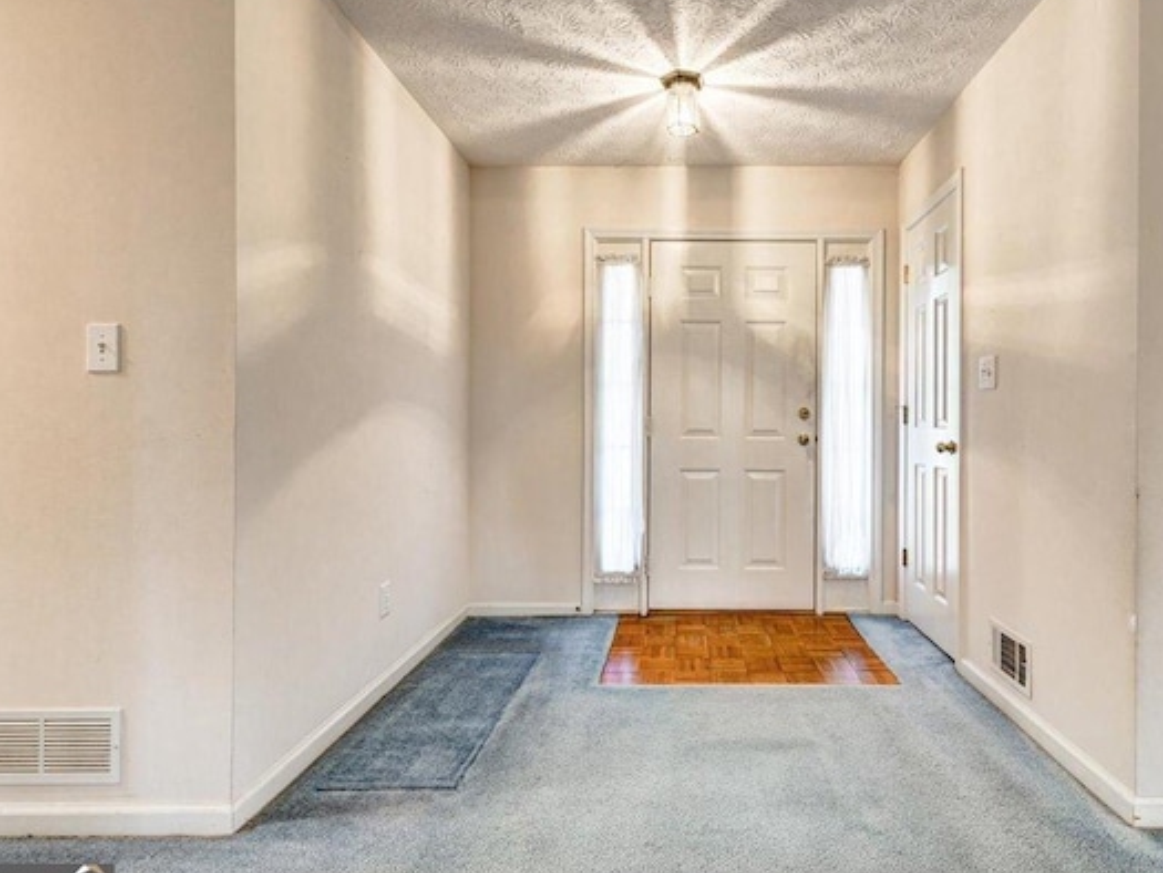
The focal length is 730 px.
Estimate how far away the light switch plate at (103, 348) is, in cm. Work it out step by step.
Opposite edges: (103, 323), (103, 374)
True size ≈ 12.1 cm
Apparent size = 374 − 323 = 51 px
Distance = focal length × true size ÷ apparent size = 730 × 12.1 ÷ 51 = 173.2 cm
